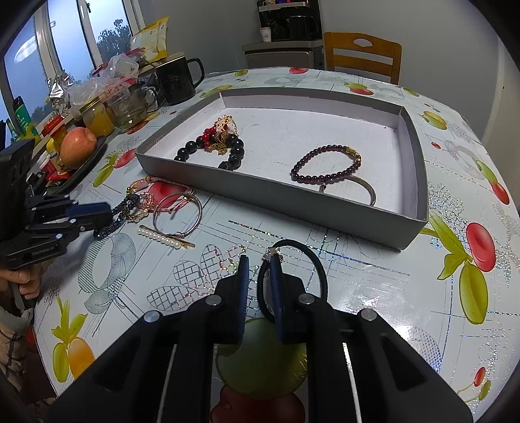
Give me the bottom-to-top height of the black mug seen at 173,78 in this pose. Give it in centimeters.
10.1
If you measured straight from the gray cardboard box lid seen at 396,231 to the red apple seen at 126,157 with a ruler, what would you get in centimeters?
37.6
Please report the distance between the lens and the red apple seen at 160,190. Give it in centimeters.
20.2
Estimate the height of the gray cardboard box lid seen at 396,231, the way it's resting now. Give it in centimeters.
3.4
